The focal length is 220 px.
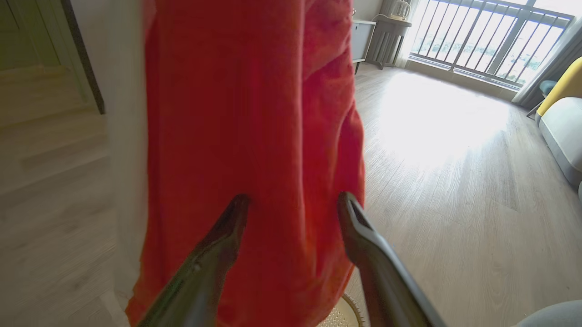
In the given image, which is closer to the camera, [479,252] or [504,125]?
[479,252]

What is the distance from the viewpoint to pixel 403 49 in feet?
9.928

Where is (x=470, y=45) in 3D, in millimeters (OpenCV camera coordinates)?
(2382, -1556, 2888)

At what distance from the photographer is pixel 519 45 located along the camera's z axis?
8.659 feet

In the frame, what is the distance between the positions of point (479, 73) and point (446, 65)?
0.420m

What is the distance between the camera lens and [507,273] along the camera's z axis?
27.49 inches

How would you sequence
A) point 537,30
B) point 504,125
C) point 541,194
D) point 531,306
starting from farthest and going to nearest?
point 537,30 > point 504,125 > point 541,194 > point 531,306

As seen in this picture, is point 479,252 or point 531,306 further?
point 479,252

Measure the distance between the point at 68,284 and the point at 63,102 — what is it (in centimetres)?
119.0

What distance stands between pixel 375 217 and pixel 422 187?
1.144ft

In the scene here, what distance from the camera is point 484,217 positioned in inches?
35.44

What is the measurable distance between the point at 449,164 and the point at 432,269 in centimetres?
74.5

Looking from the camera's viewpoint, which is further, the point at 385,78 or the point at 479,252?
the point at 385,78

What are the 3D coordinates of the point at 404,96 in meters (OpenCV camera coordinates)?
(1.081, -0.620, 2.108)

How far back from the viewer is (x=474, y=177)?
1130mm

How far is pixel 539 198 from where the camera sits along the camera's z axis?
1.064 metres

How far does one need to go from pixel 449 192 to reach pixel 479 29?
120.98 inches

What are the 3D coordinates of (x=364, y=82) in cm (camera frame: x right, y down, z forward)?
(76.3, -82.5, 230.4)

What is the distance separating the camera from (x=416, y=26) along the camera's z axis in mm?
2926

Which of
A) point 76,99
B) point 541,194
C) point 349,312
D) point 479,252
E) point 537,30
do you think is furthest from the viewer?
point 537,30

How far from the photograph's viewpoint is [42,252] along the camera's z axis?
568mm

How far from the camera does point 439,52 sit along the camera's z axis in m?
3.063

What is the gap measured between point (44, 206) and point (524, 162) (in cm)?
233.1
